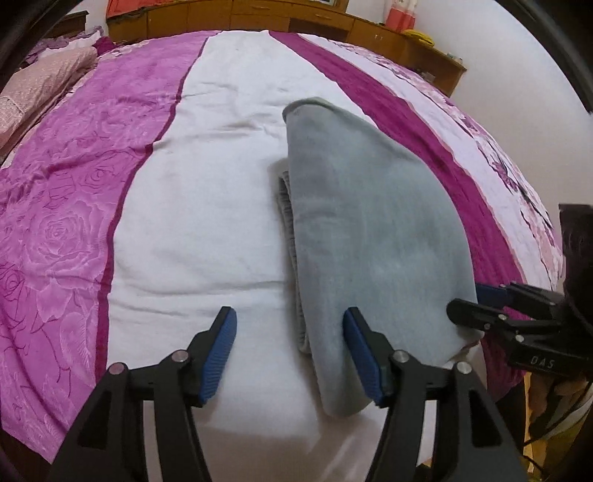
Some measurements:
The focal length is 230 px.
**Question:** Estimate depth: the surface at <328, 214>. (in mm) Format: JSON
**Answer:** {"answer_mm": 122}

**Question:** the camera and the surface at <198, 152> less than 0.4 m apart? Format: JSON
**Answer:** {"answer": true}

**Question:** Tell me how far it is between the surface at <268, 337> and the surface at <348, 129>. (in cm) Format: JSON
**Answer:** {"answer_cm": 14.8}

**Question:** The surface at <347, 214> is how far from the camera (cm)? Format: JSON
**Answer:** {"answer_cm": 12.4}

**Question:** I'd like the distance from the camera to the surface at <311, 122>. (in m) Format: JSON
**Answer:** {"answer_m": 0.136}

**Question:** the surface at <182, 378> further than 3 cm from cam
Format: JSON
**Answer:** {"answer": true}

